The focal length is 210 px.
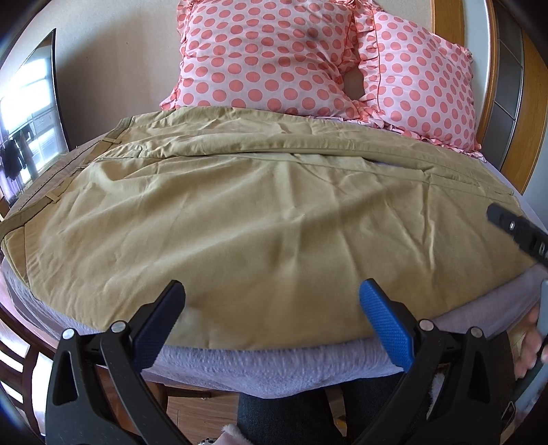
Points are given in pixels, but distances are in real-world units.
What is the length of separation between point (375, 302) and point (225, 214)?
130 millimetres

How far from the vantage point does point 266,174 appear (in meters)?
0.220

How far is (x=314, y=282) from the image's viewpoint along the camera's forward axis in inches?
4.99

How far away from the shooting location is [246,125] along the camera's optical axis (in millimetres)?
363

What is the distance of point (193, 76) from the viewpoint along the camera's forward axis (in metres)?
0.354

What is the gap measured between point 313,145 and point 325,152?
1.8cm

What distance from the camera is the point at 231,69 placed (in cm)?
35.2

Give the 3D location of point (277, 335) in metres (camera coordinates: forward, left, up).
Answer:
(0.101, -0.002, -0.060)

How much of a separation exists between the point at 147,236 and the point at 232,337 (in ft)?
0.349

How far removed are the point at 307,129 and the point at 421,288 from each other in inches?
12.60

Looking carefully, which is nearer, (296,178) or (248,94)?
(296,178)

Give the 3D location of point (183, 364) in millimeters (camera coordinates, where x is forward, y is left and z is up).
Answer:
(90, 50, -78)

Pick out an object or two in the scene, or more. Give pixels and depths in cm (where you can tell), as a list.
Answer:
- grey sheet (274, 366): 9.2 cm
- screen (31, 110)

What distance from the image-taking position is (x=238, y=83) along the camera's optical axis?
0.361 m

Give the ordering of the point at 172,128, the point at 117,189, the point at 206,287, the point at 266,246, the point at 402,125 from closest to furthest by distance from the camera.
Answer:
the point at 206,287
the point at 266,246
the point at 117,189
the point at 172,128
the point at 402,125

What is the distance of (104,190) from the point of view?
0.193 meters

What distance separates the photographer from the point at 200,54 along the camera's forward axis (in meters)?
0.347

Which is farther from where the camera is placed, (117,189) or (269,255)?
(117,189)
